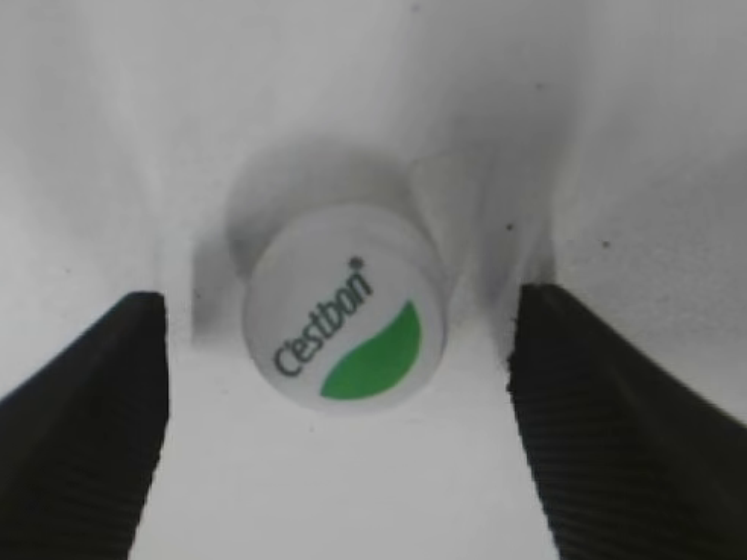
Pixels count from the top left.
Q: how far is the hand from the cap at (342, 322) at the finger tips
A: 0.6 inches
